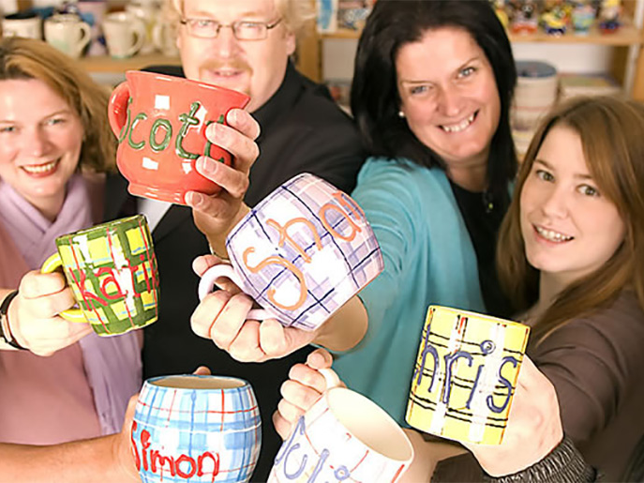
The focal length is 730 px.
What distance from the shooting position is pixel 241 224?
0.68 m

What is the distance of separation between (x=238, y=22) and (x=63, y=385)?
0.64 meters

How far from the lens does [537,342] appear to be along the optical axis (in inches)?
39.6

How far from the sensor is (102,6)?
2.41 m

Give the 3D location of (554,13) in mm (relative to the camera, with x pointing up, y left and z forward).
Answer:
(726, -741, 2322)

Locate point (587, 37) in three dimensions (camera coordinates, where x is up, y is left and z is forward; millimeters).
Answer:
(645, -841, 2307)

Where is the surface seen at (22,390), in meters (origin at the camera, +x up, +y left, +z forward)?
(-0.23, 0.47, 1.15)

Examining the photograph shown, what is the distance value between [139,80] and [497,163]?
29.5 inches

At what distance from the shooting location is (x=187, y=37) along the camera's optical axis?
1.14 meters

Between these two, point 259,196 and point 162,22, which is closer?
point 259,196

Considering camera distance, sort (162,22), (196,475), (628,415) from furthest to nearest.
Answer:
1. (162,22)
2. (628,415)
3. (196,475)

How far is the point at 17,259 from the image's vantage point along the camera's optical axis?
1.22m

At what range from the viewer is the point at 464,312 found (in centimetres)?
65

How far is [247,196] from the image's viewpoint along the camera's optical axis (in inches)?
46.7

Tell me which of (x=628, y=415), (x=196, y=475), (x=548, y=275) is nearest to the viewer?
(x=196, y=475)

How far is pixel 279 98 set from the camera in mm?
1229

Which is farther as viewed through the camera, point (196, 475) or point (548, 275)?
point (548, 275)

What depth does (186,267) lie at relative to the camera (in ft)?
3.88

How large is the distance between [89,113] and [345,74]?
5.01ft

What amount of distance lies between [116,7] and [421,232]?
1792 millimetres

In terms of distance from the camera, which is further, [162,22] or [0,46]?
[162,22]

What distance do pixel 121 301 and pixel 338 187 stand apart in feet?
1.59

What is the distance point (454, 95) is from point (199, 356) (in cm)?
60
